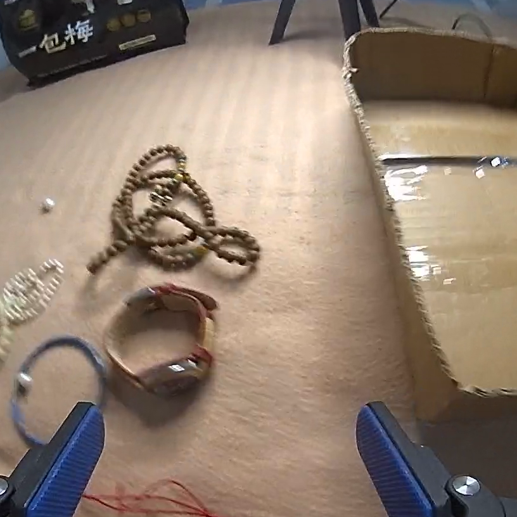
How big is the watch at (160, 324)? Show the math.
Physical size ≈ 6.0 cm
Endpoints: (155, 394), (164, 284)
Size in pixels = √((164 - 155)² + (394 - 284)²) = 110 px
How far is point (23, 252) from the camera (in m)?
0.281
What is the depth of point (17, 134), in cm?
38.2
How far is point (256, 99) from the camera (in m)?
0.306
